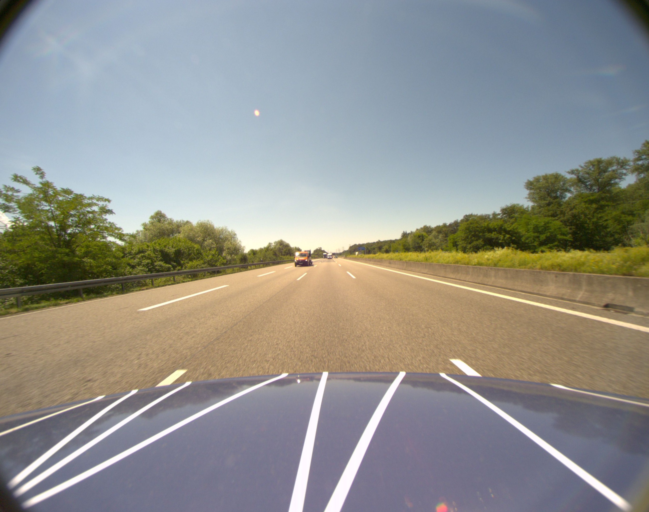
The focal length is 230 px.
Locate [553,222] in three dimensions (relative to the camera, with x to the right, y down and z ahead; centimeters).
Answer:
(5197, -826, 5195)

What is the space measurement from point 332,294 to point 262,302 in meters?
2.89

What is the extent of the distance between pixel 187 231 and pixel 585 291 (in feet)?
141

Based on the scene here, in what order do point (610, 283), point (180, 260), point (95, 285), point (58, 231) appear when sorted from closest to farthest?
point (610, 283) < point (95, 285) < point (58, 231) < point (180, 260)

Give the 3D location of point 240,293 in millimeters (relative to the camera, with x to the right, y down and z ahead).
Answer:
(-3978, 1636, 10703)

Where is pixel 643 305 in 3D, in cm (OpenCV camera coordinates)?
(715, 107, 513)

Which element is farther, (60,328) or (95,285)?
(95,285)

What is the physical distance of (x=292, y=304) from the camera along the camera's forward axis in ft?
25.6

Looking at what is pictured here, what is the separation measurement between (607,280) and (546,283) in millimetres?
1443

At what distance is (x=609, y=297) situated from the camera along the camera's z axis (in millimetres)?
5741

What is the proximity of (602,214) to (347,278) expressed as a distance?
92.4 meters

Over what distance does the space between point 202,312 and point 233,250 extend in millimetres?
36431

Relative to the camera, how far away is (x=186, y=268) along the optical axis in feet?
67.5

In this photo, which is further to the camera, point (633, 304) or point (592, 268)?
point (592, 268)

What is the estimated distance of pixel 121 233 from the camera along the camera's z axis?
1388cm

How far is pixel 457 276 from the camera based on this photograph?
12.5 metres

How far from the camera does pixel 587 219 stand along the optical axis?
179 ft

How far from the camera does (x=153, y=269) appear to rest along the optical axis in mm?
18392

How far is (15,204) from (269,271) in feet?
58.0

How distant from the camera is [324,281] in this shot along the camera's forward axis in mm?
14518

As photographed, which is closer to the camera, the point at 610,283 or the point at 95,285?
the point at 610,283

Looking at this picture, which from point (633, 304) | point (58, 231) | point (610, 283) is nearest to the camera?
point (633, 304)

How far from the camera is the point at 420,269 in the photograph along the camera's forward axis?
1781 centimetres
